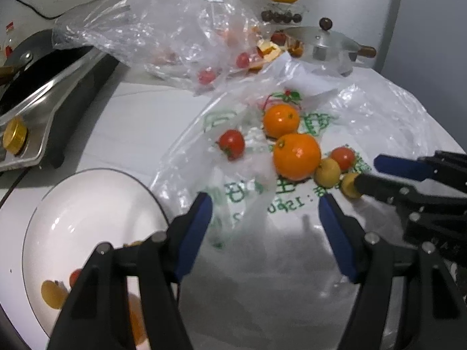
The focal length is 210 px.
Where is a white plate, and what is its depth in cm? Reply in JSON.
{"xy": [94, 206], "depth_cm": 13.7}
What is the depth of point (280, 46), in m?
0.442
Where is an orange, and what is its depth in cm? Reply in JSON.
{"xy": [297, 152], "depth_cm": 17.3}
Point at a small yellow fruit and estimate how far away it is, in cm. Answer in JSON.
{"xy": [327, 176], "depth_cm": 17.9}
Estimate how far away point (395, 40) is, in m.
0.480
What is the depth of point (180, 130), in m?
0.238
